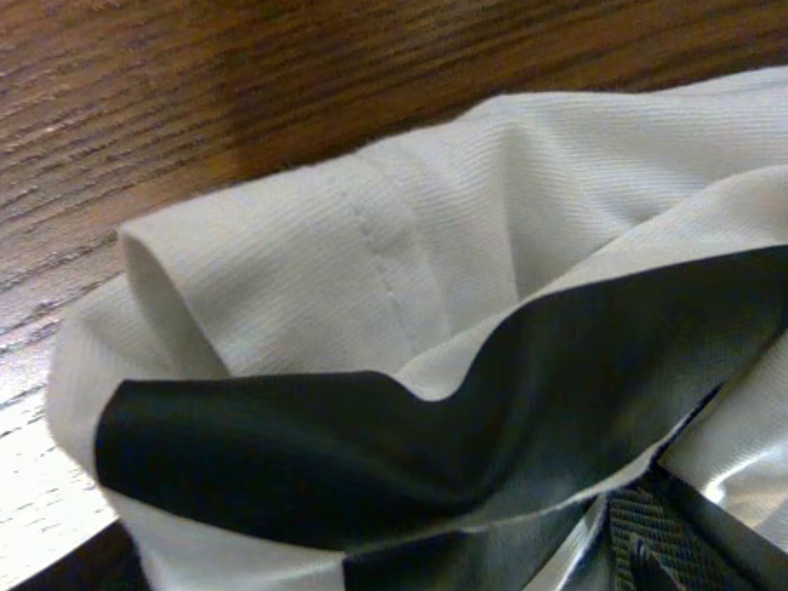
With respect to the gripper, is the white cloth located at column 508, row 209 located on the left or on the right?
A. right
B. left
A
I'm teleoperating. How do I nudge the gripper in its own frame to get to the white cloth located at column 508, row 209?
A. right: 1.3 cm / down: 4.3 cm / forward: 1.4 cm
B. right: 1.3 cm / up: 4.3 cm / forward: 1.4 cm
B
